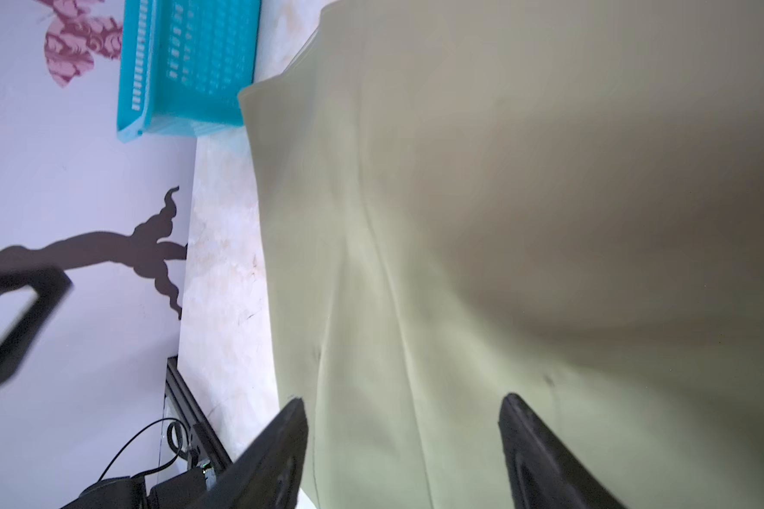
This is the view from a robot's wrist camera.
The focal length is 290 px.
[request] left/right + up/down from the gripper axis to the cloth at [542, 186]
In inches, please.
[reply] Right by 2.6 in, up by 2.0 in.
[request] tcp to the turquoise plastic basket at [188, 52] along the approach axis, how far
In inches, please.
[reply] Approximately 11.9 in.
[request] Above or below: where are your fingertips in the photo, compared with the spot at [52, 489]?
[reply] Above.
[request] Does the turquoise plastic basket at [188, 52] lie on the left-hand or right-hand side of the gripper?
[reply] Left.
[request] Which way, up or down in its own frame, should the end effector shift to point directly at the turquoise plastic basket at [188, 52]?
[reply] Up.
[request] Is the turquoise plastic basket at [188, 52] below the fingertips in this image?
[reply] No.
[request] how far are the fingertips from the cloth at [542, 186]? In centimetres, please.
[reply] Approximately 11.7 cm.
